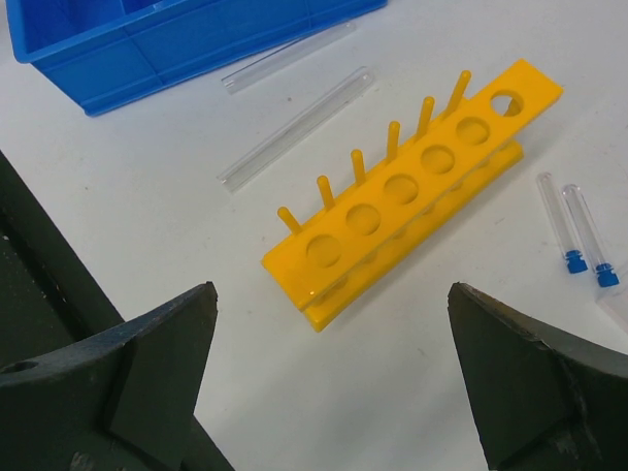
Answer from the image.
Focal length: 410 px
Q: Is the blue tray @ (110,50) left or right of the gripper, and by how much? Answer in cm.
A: left: 19.9 centimeters
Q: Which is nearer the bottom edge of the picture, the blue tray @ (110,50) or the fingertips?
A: the fingertips
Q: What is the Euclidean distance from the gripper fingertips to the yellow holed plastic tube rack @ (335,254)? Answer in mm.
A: about 104 millimeters
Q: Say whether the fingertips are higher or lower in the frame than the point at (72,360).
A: higher
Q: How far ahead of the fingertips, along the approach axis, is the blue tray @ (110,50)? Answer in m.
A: about 0.279 meters
